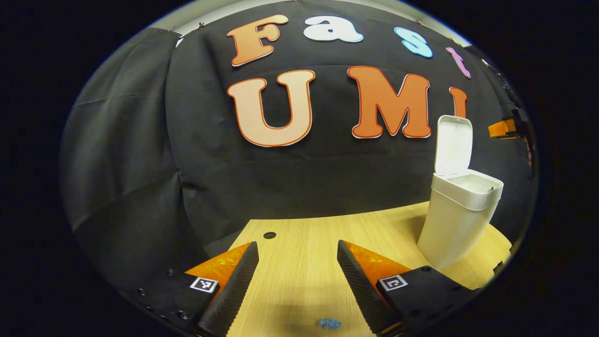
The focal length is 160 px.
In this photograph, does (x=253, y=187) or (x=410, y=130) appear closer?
(x=410, y=130)

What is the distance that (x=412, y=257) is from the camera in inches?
13.18

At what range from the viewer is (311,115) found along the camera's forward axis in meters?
0.542

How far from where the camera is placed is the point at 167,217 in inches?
17.54

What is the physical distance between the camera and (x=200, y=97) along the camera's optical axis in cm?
52.4

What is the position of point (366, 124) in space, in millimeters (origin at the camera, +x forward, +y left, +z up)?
(519, -238, 181)

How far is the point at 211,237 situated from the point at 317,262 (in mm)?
531

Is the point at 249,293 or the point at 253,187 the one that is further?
the point at 253,187

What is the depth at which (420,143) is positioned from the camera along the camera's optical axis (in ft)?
1.626

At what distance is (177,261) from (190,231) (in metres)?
0.182

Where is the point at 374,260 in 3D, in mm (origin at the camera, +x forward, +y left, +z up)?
(95, -60, -81)

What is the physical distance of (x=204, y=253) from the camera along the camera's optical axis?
0.574m

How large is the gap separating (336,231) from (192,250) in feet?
2.139

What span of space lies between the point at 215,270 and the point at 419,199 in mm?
785

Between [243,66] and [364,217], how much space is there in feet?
2.907

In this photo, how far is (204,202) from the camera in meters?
0.607

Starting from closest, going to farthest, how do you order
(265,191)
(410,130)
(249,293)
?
1. (249,293)
2. (410,130)
3. (265,191)

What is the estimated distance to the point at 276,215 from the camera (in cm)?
70.8

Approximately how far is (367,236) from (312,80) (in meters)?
0.676

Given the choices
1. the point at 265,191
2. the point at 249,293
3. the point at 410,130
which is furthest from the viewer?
the point at 265,191

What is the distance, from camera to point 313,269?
1.270 ft

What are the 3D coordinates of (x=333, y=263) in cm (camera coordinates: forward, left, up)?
(39.9, -10.6, -32.9)

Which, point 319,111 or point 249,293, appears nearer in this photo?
point 249,293
